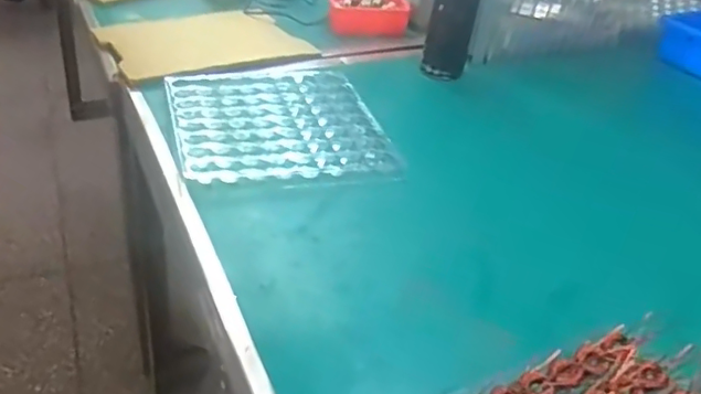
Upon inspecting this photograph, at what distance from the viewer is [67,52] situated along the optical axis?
220.1 centimetres

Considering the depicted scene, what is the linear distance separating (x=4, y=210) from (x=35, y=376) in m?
0.618

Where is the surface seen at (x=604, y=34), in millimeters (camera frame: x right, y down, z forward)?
(475, -309, 1275)

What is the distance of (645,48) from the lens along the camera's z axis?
1.259 m

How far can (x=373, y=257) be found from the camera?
68.8cm

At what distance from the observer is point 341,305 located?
0.620 meters

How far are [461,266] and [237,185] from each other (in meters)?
0.278

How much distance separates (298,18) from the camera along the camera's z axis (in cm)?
128.5

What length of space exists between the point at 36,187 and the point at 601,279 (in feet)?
5.388

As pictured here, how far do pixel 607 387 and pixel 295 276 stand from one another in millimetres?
291

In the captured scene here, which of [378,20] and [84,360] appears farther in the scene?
[84,360]

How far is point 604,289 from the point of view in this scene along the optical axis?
727 mm

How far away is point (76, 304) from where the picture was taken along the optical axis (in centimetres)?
150.5

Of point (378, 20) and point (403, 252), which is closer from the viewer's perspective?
point (403, 252)

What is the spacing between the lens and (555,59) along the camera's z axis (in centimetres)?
121.6

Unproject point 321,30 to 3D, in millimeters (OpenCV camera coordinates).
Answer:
(-59, -328, 1254)

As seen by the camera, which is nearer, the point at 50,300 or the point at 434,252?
the point at 434,252

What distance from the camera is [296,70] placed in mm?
1063

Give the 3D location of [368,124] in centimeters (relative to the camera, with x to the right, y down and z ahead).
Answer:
(2.3, -10.4, 92.1)

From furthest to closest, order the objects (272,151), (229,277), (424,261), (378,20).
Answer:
(378,20), (272,151), (424,261), (229,277)

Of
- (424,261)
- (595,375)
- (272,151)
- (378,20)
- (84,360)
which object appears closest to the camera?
(595,375)

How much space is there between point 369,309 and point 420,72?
59.3cm

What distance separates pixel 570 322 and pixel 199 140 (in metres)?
0.493
